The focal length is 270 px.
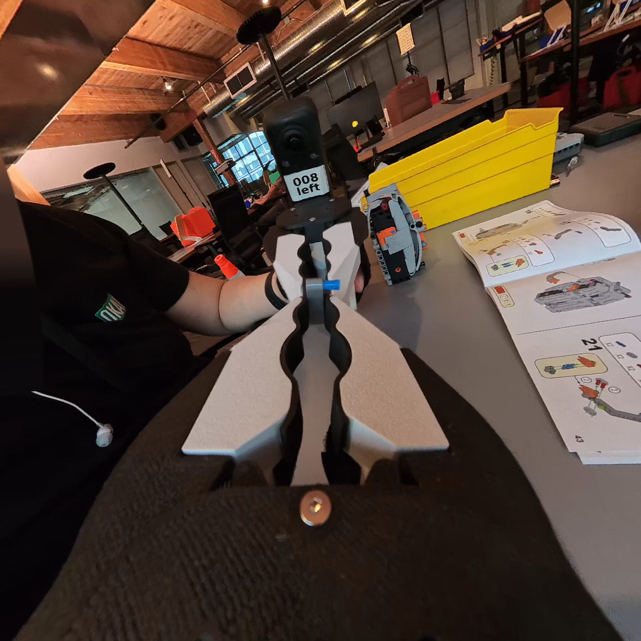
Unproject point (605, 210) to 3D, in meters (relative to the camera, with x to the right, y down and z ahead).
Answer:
(0.330, -0.128, 0.312)

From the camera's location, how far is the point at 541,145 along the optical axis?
378 millimetres

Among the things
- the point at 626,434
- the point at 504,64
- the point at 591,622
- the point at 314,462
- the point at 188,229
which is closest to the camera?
the point at 591,622

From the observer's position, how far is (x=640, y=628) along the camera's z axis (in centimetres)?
10.1

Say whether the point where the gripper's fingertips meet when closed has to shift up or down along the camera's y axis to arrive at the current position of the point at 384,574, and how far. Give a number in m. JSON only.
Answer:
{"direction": "down", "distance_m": 0.053}

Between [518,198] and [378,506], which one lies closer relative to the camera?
[378,506]

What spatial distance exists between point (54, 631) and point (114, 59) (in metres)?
5.854

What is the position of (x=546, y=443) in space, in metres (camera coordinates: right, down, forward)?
(0.134, 0.073, 0.159)

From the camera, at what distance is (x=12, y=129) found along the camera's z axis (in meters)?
2.989

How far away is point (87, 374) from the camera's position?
0.888 feet

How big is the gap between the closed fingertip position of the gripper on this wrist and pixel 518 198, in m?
0.460

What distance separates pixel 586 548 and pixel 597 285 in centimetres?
19.9

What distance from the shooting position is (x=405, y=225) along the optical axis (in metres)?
0.337

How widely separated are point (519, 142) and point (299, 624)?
53.3 cm

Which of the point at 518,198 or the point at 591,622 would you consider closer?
the point at 591,622

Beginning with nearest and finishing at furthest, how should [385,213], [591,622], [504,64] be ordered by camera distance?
[591,622] → [385,213] → [504,64]

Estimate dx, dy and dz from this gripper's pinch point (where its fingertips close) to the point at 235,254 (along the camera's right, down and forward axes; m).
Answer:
(-0.774, -0.592, 2.301)

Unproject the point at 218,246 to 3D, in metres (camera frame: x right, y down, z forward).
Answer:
(-1.099, -0.794, 2.887)

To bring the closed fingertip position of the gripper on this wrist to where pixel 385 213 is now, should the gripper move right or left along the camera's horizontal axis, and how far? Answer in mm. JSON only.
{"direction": "right", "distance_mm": 82}

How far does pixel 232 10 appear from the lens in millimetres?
4460

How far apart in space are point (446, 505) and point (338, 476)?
0.166 m

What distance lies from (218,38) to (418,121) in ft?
18.458

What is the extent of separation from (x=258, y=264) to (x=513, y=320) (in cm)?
294.3

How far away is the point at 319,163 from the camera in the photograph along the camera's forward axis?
24.1cm

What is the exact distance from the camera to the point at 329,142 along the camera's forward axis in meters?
1.904

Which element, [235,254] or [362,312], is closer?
[362,312]

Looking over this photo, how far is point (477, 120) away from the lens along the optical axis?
58.59 inches
